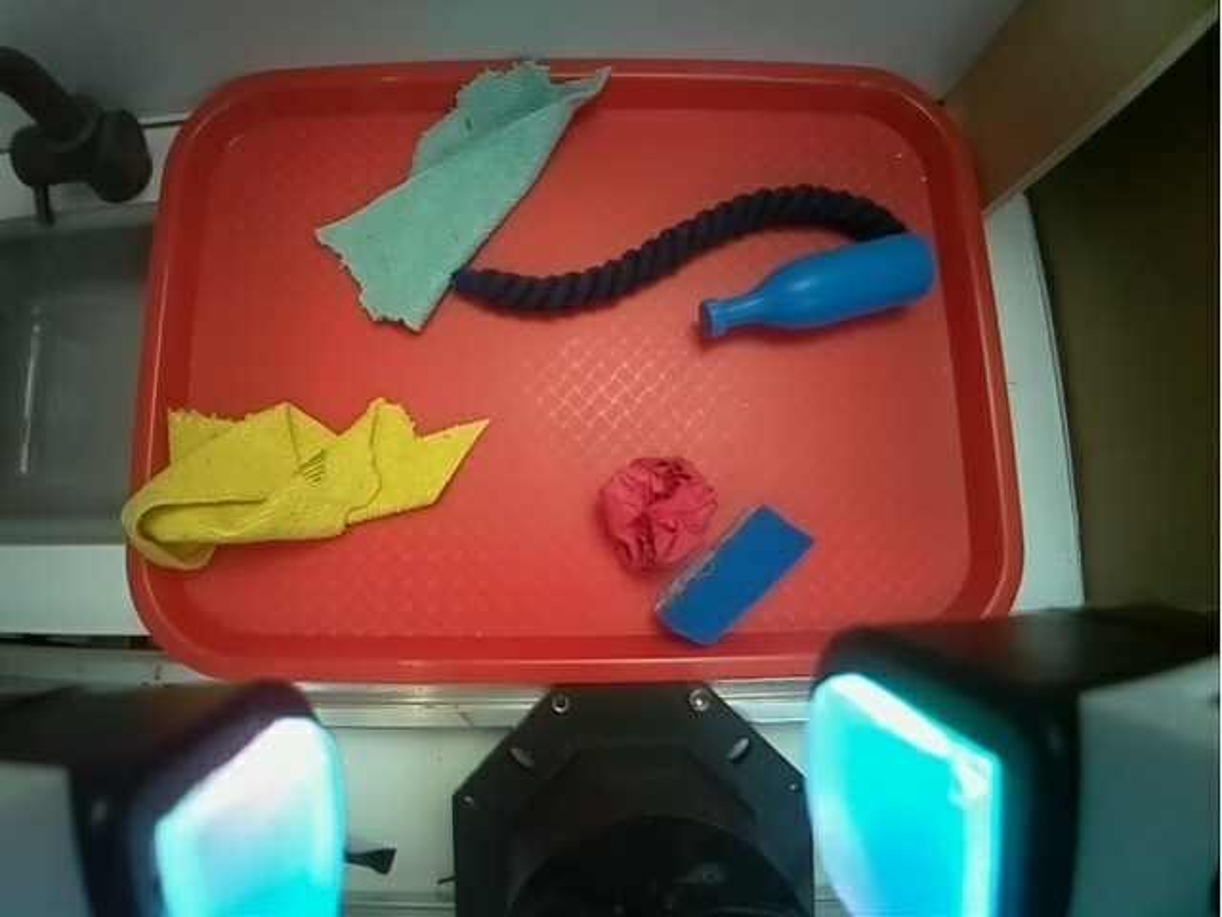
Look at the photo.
[INFO] the red crumpled cloth at column 659, row 509 real width (inches): 1.9
[INFO] viewer distance to the red tray (inches): 11.8
[INFO] the bright blue bottle toy breadth (inches): 1.3
[INFO] the blue sponge real width (inches): 1.2
[INFO] the crumpled yellow cloth at column 287, row 476 camera depth (inches): 10.8
